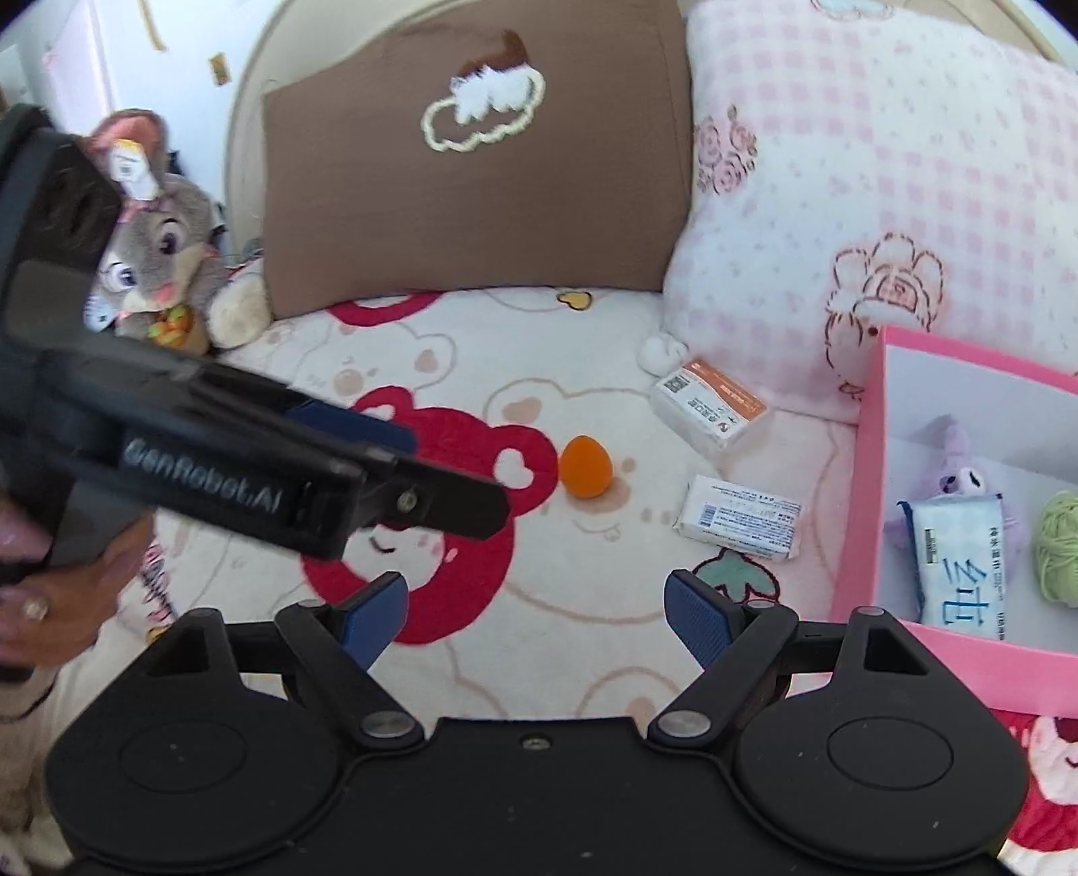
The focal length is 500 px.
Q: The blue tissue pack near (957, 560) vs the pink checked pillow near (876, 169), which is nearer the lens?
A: The blue tissue pack
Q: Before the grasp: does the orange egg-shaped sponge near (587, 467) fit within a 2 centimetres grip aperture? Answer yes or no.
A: No
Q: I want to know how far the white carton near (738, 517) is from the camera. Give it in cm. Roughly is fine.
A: 31 centimetres
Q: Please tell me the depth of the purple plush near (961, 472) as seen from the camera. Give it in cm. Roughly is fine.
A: 25 centimetres
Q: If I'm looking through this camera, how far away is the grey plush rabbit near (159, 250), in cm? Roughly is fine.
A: 46 centimetres
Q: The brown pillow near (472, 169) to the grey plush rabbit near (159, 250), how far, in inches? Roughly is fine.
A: 16 inches
